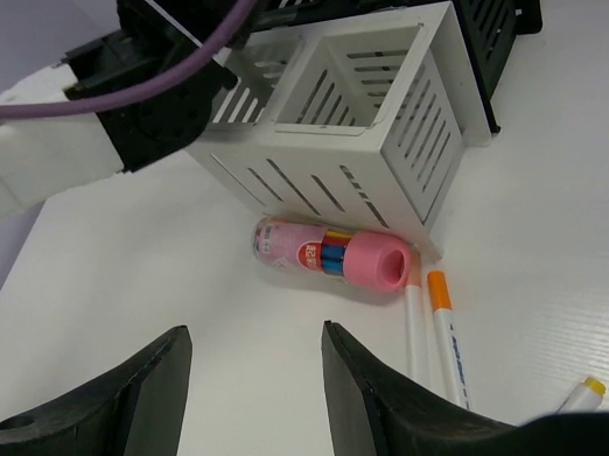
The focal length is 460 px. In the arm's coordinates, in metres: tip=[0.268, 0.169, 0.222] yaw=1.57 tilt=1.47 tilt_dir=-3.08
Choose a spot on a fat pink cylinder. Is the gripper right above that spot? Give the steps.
Fat pink cylinder: at (334, 254)
Going straight down, the gripper lands at: (438, 449)
Gap right in the picture ≈ -0.037 m
Gap up in the picture ≈ 0.137 m
Picture right, in the arm's axes = (cos(yaw), sin(yaw)) = (cos(1.57), sin(1.57)) = (0.001, 1.000)
Picture up, in the arm's axes = (-sin(yaw), cos(yaw)) = (-1.000, 0.001)
Move = gap right × picture right + gap up × picture up = -0.037 × (0.001, 1.000) + 0.137 × (-1.000, 0.001) = (-0.137, -0.037) m
Goal = tip + move = (0.268, 0.169) + (-0.137, -0.037) = (0.131, 0.132) m
Length of the move = √((-0.137)² + (-0.037)²) = 0.142 m
Lined up (within 0.02 m)? 0.142 ≥ 0.02, so no
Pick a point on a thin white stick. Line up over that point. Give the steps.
Thin white stick: at (413, 330)
Going straight down, the gripper lands at: (438, 449)
Gap right in the picture ≈ 0.002 m
Gap up in the picture ≈ 0.077 m
Picture right, in the arm's axes = (cos(yaw), sin(yaw)) = (cos(1.57), sin(1.57)) = (0.001, 1.000)
Picture up, in the arm's axes = (-sin(yaw), cos(yaw)) = (-1.000, 0.001)
Move = gap right × picture right + gap up × picture up = 0.002 × (0.001, 1.000) + 0.077 × (-1.000, 0.001) = (-0.077, 0.002) m
Goal = tip + move = (0.268, 0.169) + (-0.077, 0.002) = (0.191, 0.171) m
Length of the move = √((-0.077)² + 0.002²) = 0.077 m
Lined up before moving (within 0.02 m)? 0.077 ≥ 0.02, so no
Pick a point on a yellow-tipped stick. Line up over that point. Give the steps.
Yellow-tipped stick: at (580, 395)
Going straight down, the gripper lands at: (438, 449)
Gap right in the picture ≈ 0.085 m
Gap up in the picture ≈ 0.015 m
Picture right, in the arm's axes = (cos(yaw), sin(yaw)) = (cos(1.57), sin(1.57)) = (0.001, 1.000)
Picture up, in the arm's axes = (-sin(yaw), cos(yaw)) = (-1.000, 0.001)
Move = gap right × picture right + gap up × picture up = 0.085 × (0.001, 1.000) + 0.015 × (-1.000, 0.001) = (-0.015, 0.085) m
Goal = tip + move = (0.268, 0.169) + (-0.015, 0.085) = (0.253, 0.254) m
Length of the move = √((-0.015)² + 0.085²) = 0.086 m
Lined up before moving (within 0.02 m)? 0.086 ≥ 0.02, so no
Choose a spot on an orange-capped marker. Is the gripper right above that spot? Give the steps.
Orange-capped marker: at (442, 324)
Going straight down, the gripper lands at: (438, 449)
Gap right in the picture ≈ 0.022 m
Gap up in the picture ≈ 0.075 m
Picture right, in the arm's axes = (cos(yaw), sin(yaw)) = (cos(1.57), sin(1.57)) = (0.001, 1.000)
Picture up, in the arm's axes = (-sin(yaw), cos(yaw)) = (-1.000, 0.001)
Move = gap right × picture right + gap up × picture up = 0.022 × (0.001, 1.000) + 0.075 × (-1.000, 0.001) = (-0.075, 0.022) m
Goal = tip + move = (0.268, 0.169) + (-0.075, 0.022) = (0.193, 0.191) m
Length of the move = √((-0.075)² + 0.022²) = 0.078 m
Lined up (within 0.02 m)? 0.078 ≥ 0.02, so no
